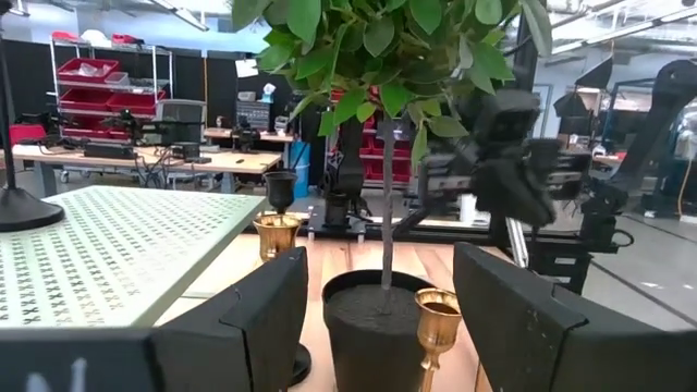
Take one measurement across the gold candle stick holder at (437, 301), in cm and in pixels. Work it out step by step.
Real size ≈ 2.1 cm
Opposite edges: (420, 340), (456, 338)
Apparent size = sqrt((456 - 420)^2 + (340 - 338)^2) = 36 px
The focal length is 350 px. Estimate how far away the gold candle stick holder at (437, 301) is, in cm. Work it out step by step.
Distance = focal length * real size / apparent size = 350 * 2.1 / 36 = 20.4 cm
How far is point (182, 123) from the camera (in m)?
2.917
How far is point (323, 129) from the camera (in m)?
0.307
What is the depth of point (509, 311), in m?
0.075
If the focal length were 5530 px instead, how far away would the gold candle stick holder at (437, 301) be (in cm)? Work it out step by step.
Distance = focal length * real size / apparent size = 5530 * 2.1 / 36 = 322.6 cm
